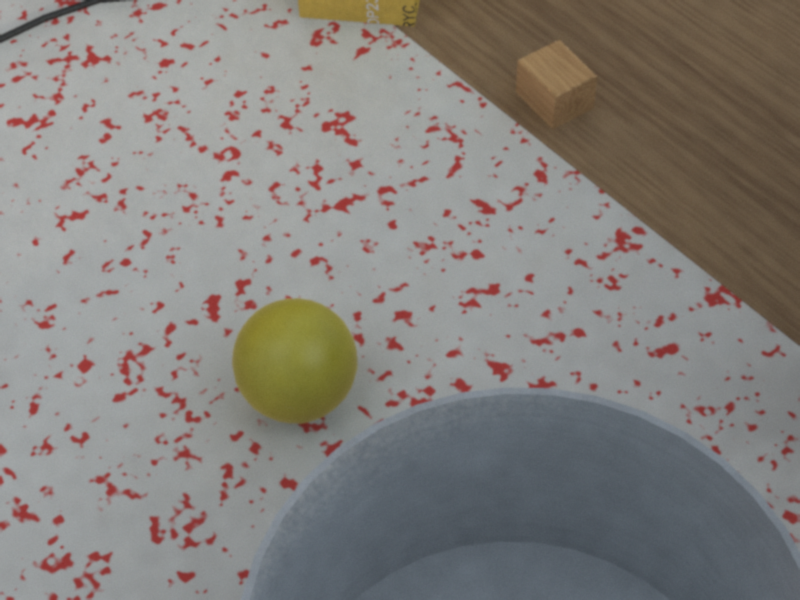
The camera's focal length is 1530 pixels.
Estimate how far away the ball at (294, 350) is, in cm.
68.5
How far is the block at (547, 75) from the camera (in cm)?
81.2
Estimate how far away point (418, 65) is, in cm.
84.6
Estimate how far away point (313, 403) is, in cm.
67.4
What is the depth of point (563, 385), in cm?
71.6
